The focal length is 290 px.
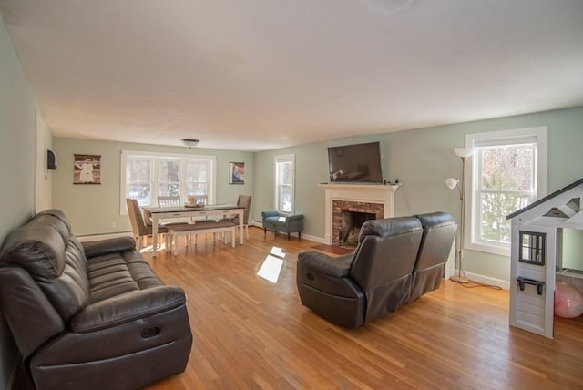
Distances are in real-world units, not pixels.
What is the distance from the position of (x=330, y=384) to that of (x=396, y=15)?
2.30 metres

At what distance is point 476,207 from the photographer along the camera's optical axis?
4.18 meters

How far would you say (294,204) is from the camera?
23.9 feet

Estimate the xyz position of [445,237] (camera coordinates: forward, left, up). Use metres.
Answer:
(3.23, -1.70, -0.47)

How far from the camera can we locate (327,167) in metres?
6.41

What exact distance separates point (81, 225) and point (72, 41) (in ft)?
18.9

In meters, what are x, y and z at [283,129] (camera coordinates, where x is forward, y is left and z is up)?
(5.02, 0.13, 1.12)

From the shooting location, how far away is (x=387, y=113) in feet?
12.4

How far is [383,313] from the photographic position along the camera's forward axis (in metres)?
2.86

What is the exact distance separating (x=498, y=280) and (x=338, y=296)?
8.76 ft

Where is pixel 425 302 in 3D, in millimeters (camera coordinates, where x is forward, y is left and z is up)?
(3375, -1546, -1242)

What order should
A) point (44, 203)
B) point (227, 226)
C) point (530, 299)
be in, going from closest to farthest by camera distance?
point (530, 299) → point (44, 203) → point (227, 226)

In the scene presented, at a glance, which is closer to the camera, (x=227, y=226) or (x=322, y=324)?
(x=322, y=324)

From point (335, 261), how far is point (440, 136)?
9.53 feet

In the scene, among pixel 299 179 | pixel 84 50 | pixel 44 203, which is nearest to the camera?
pixel 84 50

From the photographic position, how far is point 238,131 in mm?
5262

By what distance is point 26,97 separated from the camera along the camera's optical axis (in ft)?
8.75

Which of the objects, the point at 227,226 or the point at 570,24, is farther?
the point at 227,226

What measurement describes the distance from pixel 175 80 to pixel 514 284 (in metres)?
3.73

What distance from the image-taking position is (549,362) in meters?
2.25

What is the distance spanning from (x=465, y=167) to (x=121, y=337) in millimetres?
4442

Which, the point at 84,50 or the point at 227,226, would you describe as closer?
the point at 84,50

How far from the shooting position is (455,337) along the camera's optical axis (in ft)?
8.52
